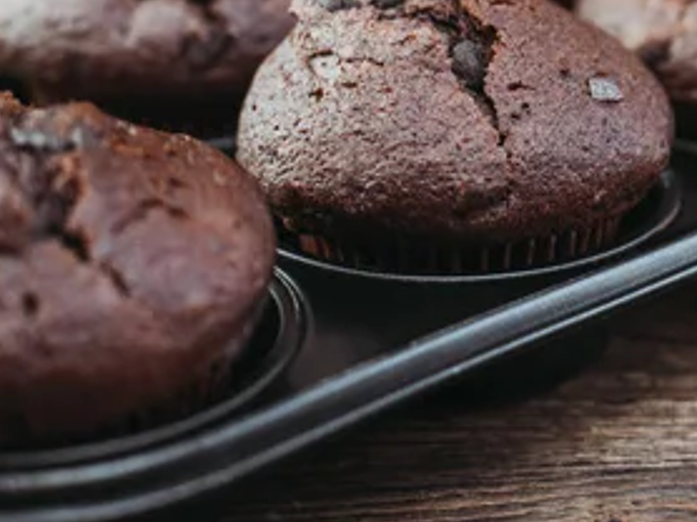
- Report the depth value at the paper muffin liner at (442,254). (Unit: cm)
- 50.7 cm
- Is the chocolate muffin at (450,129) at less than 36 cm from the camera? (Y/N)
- N
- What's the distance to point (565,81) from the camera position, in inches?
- 20.3 in
